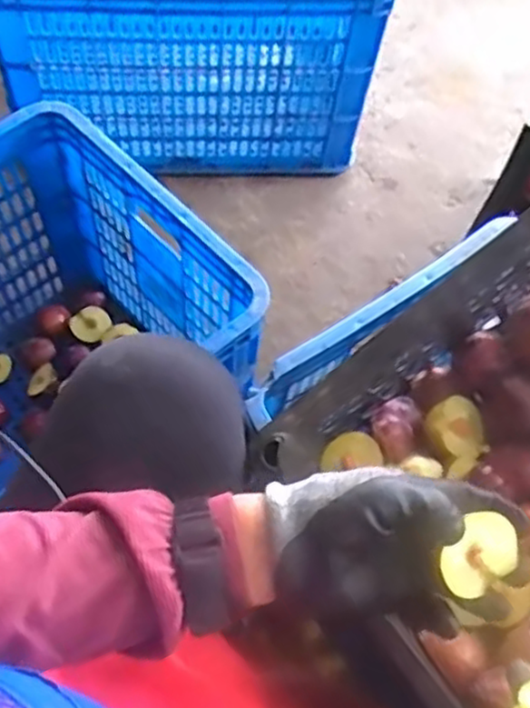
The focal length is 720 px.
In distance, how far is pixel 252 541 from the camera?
1.234 ft

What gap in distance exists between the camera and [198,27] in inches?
41.92

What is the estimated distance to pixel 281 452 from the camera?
52.5cm

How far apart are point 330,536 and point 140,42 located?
861 mm

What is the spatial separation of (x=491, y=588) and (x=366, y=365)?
7.31 inches

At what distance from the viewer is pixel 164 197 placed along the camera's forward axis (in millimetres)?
749

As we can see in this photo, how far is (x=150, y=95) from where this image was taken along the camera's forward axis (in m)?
1.09

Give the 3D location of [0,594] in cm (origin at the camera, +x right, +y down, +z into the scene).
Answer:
(-13.2, 12.1, 34.0)

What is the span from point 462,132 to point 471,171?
61 mm

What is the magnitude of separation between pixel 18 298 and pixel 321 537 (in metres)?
0.70

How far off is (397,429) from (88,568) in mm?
321

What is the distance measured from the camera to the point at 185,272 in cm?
78.3

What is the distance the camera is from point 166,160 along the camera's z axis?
3.924 ft

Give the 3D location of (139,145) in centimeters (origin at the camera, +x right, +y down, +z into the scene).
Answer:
(-19.7, -31.3, 115.1)

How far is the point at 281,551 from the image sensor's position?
378 mm

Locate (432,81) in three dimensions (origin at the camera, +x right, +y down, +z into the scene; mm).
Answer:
(260, -418, 1200)

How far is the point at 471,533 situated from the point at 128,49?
0.86 m

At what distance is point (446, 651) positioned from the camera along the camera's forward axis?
49.0cm
